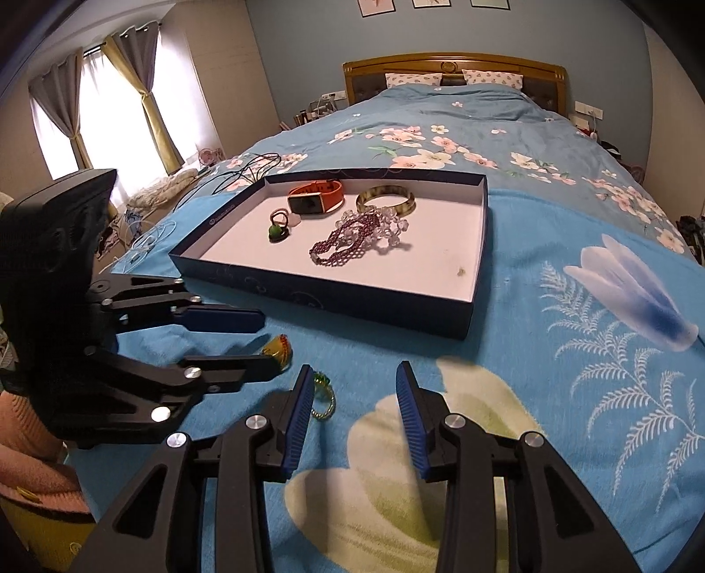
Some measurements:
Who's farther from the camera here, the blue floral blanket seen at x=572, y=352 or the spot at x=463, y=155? the spot at x=463, y=155
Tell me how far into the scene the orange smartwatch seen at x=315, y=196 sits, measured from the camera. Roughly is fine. ~27 centimetres
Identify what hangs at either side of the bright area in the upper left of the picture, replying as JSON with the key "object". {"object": "curtains"}
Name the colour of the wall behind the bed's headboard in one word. Grey
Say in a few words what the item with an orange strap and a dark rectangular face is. A smartwatch or fitness band
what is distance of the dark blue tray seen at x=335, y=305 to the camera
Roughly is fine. ~17 centimetres
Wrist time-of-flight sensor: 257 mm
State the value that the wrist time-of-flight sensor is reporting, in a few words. 257 mm
